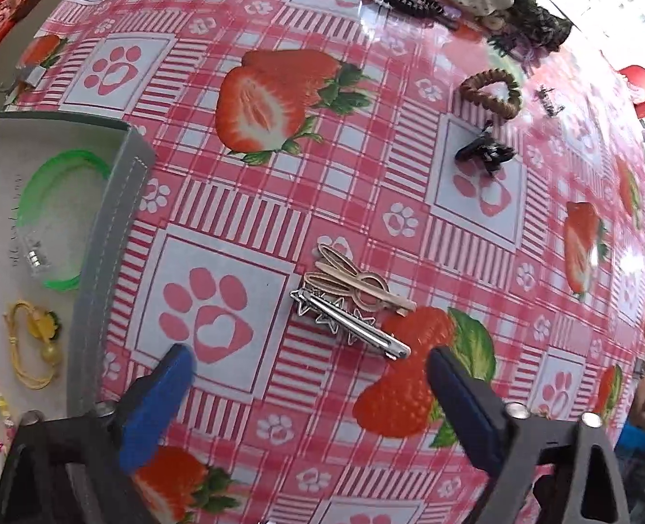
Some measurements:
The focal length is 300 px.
point (296, 282) depth (from camera):
14.1 centimetres
Euclidean the gold hair clip at pixel (356, 283)–point (269, 341):
5.0 centimetres
nearer to lens (point (442, 92) / the grey tray):
the grey tray
measured depth of point (189, 195):
13.7 centimetres
